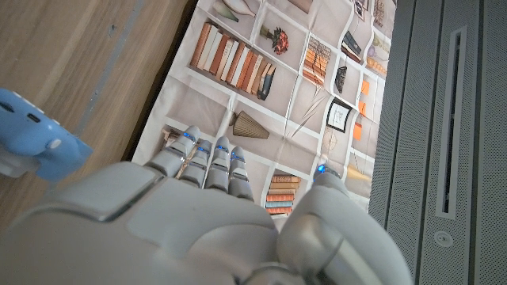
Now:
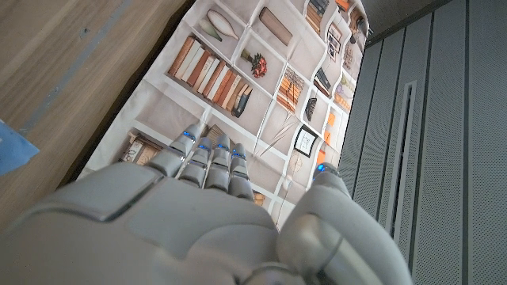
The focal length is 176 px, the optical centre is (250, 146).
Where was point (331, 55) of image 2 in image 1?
[359, 14]
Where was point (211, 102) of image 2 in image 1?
[235, 88]
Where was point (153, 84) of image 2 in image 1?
[177, 78]
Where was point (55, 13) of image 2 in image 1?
[85, 10]
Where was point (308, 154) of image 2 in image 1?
[343, 129]
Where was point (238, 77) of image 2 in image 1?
[260, 57]
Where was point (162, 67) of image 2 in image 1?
[183, 60]
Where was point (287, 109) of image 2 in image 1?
[316, 83]
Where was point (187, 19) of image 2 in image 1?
[201, 4]
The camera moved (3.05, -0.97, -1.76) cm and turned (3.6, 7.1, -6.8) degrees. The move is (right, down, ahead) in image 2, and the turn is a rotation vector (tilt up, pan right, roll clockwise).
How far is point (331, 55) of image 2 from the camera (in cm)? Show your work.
Match in image 1: (359, 14)
Lens distortion: small, but non-square pixels can throw off triangulation
Estimated depth ≈ 87.2 cm
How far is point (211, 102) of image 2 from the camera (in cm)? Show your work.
Match in image 1: (235, 88)
Lens distortion: small
With the camera's turn undone = (235, 88) rotated by (-3.6, -7.1, 6.8) degrees = (220, 97)
Parallax in x = 220 − 211 = 9 px, too small to triangulate
Estimated depth ≈ 57.3 cm
